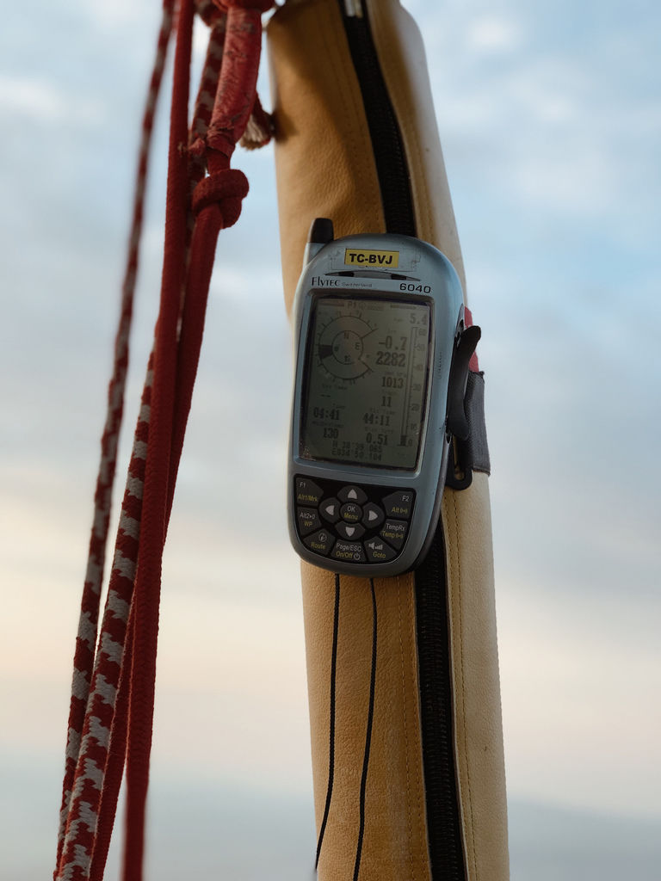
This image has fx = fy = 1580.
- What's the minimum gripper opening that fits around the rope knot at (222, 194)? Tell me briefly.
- Approximately 2.7 cm.
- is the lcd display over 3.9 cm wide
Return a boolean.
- true
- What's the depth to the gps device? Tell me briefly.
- Roughly 66.5 cm.
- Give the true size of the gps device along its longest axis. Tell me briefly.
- Roughly 14.4 cm.
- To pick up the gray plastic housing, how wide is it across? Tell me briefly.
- Somewhere near 6.4 cm.
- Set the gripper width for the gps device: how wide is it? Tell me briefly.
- The gps device: about 7.2 cm.
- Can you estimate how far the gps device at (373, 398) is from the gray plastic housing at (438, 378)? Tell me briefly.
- Somewhere around 3.0 cm.
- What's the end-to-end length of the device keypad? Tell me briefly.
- Around 4.8 cm long.
